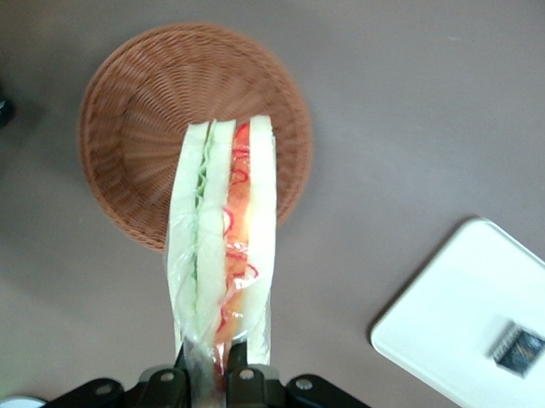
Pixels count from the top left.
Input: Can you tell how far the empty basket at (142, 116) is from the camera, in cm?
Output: Approximately 47.9 cm.
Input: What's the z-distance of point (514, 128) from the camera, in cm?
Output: Approximately 50.9 cm.
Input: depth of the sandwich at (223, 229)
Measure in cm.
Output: Approximately 14.9 cm.
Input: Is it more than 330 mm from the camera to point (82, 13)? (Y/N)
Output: Y.
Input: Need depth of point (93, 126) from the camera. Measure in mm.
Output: Approximately 449 mm.
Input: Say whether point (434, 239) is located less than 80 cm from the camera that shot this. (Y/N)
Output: Y.
